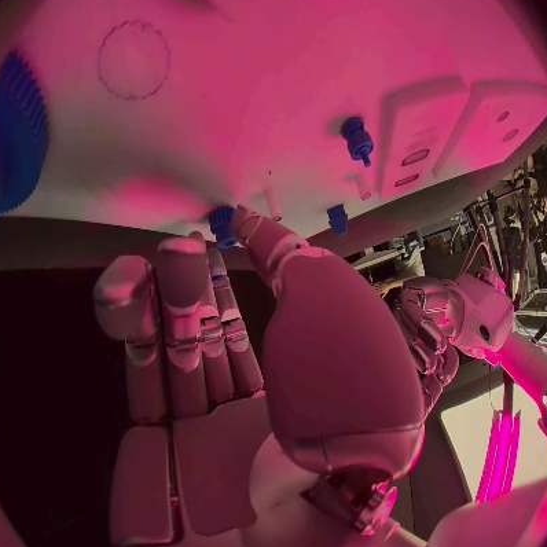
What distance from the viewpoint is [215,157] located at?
0.087m

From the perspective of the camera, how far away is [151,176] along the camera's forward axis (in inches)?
3.13

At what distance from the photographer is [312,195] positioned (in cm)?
15.7

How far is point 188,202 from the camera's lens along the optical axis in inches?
4.41

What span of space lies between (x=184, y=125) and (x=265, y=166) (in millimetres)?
54

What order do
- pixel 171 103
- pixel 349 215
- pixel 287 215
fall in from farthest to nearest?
pixel 349 215 > pixel 287 215 > pixel 171 103

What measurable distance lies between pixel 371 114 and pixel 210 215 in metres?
0.118

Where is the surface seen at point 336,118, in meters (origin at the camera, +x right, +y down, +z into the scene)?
(0.033, -0.066, 0.083)

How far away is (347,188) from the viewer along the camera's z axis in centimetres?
15.9

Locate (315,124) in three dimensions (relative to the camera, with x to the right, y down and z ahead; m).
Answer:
(0.022, -0.062, 0.084)

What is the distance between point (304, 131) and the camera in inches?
3.44

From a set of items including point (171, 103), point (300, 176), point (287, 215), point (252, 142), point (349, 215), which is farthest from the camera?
point (349, 215)

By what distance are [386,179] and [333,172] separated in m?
0.056

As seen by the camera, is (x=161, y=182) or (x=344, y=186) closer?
(x=161, y=182)

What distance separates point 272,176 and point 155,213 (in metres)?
0.081

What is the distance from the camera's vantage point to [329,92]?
6.7 centimetres

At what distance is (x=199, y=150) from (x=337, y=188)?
0.121 metres

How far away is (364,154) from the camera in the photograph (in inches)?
3.45

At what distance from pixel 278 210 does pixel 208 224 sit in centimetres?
6.1

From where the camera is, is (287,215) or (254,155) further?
(287,215)

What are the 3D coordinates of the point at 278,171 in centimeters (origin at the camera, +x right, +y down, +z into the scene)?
(0.3, -5.3, 11.4)

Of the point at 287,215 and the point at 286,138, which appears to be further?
the point at 287,215

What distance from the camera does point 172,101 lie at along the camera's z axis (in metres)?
0.052
